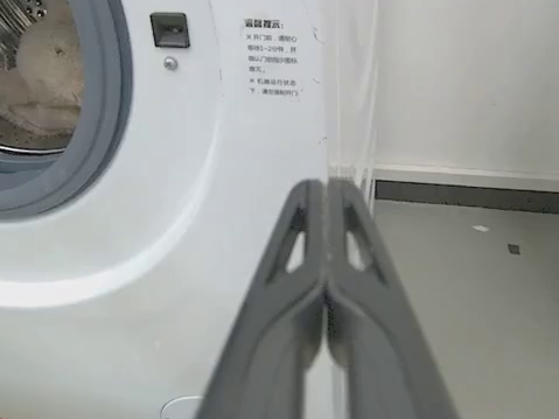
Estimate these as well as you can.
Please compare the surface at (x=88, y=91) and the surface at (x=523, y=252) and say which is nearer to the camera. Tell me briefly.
Closer: the surface at (x=88, y=91)
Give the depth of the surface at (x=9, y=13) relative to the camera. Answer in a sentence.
I'd estimate 0.664 meters.
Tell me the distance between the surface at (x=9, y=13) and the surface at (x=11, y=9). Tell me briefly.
Best guess: 0.005 meters.
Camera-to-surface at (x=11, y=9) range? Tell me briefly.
Approximately 0.661 meters.
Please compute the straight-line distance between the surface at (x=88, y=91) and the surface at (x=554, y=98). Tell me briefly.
Looks like 0.676 meters.
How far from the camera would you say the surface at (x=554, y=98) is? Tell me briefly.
Somewhere near 0.800 meters.
